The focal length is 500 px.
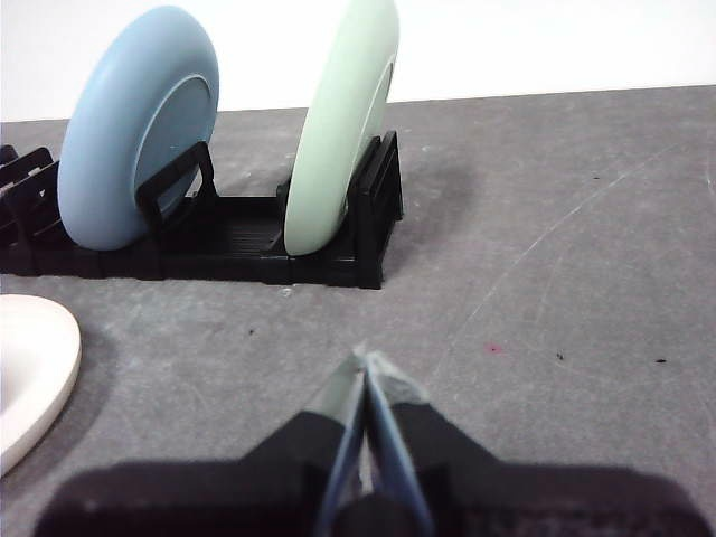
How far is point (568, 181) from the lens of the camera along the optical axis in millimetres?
480

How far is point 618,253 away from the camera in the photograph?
0.37 meters

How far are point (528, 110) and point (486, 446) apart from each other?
52.7 centimetres

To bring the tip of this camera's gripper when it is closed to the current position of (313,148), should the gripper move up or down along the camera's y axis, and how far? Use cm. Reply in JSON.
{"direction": "up", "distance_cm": 9.2}

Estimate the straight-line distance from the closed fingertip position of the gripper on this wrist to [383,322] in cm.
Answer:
20.4

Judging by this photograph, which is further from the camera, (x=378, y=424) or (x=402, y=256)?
(x=402, y=256)

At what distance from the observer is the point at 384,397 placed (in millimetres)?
102

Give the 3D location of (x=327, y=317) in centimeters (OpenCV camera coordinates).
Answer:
(-2.8, 3.5, 34.8)

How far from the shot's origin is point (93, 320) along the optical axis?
1.225 ft

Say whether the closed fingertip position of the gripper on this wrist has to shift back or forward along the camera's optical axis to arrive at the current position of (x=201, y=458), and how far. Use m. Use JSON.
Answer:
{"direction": "forward", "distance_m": 0.128}

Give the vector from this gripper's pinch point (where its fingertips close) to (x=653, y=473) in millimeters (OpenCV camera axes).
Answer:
(130, 68, 95)

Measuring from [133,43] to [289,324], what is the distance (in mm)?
205

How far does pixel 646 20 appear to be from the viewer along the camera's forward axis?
64.7cm

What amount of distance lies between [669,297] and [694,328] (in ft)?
0.10

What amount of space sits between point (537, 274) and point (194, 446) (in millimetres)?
251

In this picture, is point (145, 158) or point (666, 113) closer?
point (145, 158)

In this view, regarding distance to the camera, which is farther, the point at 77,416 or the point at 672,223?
the point at 672,223

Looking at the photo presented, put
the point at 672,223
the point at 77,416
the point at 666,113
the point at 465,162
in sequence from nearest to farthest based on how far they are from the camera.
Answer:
the point at 77,416 → the point at 672,223 → the point at 465,162 → the point at 666,113

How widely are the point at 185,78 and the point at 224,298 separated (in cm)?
16.3

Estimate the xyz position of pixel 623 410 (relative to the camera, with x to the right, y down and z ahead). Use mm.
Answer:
(131, 73, 259)

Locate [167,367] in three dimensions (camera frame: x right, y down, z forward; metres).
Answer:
(-0.127, 0.064, 0.323)

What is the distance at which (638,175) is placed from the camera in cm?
47.6

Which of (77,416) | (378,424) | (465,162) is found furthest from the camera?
(465,162)

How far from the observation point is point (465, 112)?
68.4cm

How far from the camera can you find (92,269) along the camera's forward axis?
41.7 cm

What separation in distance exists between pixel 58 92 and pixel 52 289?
24.30 inches

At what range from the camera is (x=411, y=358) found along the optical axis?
0.31 metres
